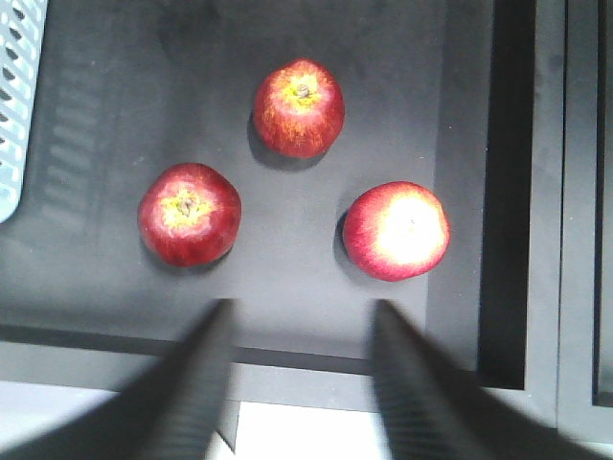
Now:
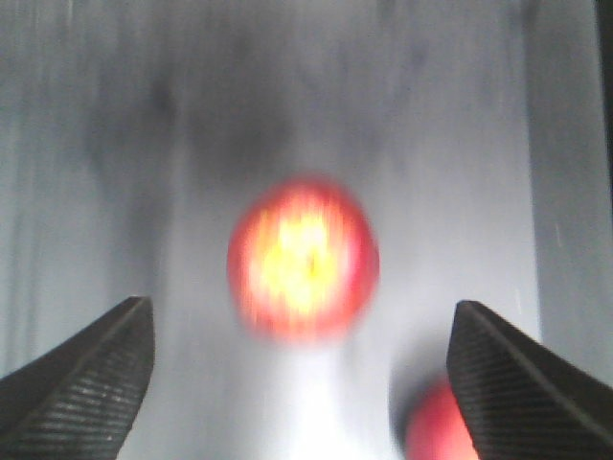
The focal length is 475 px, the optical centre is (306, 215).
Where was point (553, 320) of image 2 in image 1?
[441, 173]
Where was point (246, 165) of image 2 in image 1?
[263, 57]
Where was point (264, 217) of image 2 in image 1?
[282, 72]
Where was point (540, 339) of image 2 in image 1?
[433, 183]
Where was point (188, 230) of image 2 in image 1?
[222, 92]
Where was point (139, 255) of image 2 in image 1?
[189, 103]
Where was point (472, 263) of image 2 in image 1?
[398, 134]
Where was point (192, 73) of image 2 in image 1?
out of view
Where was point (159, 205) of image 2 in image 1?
[205, 75]
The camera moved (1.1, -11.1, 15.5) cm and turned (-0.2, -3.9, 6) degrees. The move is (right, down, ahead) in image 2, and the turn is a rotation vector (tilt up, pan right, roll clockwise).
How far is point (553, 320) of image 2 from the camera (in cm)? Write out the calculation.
Match in image 1: (441, 173)
Lens distortion: small
Without the rotation = (441, 173) rotated by (0.2, 3.9, -6) degrees = (471, 154)
Parallax in y = 154 − 320 = -166 px
Pixels from centre = 154 − 215 = -61 px
Depth = (focal length × move down − pixels from centre × move ahead) ÷ parallax = (475 × (-11.1) − (-61) × 15.5) ÷ (-166) = (-5272.5 − (-945.5)) ÷ (-166) = -4327 ÷ (-166) = 26.1 cm
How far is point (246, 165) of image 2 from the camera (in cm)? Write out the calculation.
Match in image 1: (263, 57)
Lens distortion: small
Without the rotation = (263, 57) rotated by (0.2, 3.9, -6) degrees = (279, 60)
Parallax in y = 60 − 165 = -105 px
Pixels from centre = 60 − 215 = -155 px
Depth = (focal length × move down − pixels from centre × move ahead) ÷ parallax = (475 × (-11.1) − (-155) × 15.5) ÷ (-105) = (-5272.5 − (-2402.5)) ÷ (-105) = -2870 ÷ (-105) = 27.3 cm
